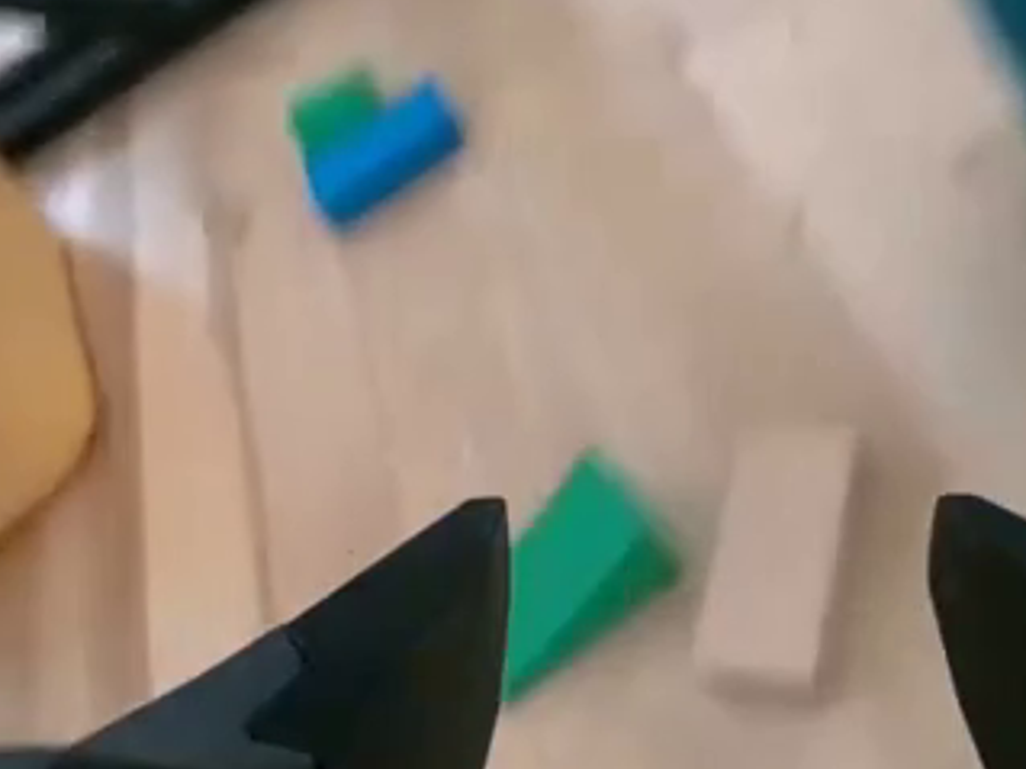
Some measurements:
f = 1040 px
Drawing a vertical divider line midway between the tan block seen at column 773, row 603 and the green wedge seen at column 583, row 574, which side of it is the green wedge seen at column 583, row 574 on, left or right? left
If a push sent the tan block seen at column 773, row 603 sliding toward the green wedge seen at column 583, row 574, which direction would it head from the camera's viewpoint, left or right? left
